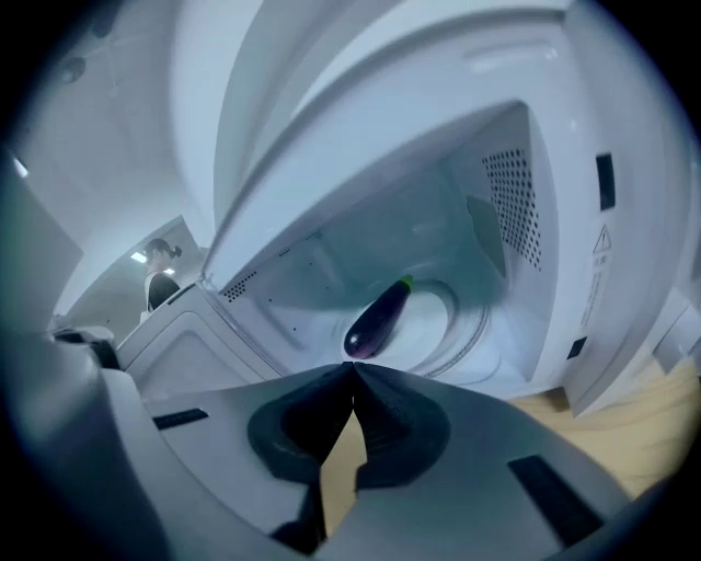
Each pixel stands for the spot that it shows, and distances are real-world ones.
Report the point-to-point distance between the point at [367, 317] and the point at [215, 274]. 0.186 m.
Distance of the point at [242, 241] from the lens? 0.103 m.
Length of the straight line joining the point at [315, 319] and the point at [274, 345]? 0.100 m.
